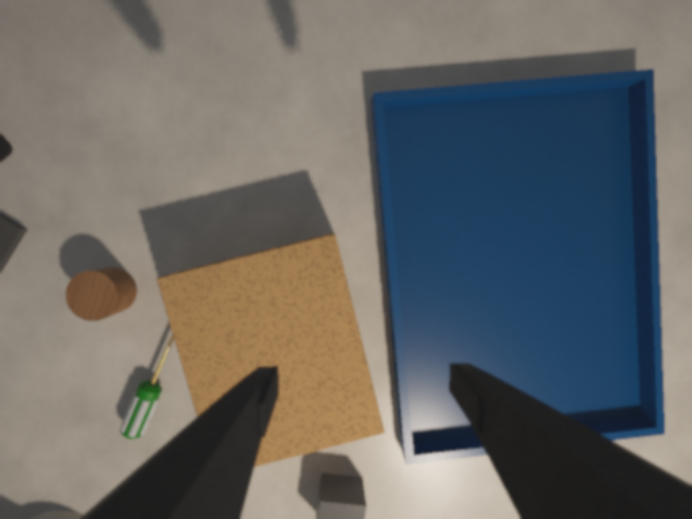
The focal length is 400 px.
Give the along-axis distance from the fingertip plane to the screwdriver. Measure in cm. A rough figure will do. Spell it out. Fifteen centimetres.
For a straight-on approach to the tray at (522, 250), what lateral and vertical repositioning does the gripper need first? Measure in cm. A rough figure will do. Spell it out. Right by fourteen centimetres, up by three centimetres.
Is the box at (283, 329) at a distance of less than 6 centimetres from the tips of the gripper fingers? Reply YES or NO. NO.
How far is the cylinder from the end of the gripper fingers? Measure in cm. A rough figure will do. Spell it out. Twenty-three centimetres.
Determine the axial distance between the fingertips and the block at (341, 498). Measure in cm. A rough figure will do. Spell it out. Fourteen centimetres.
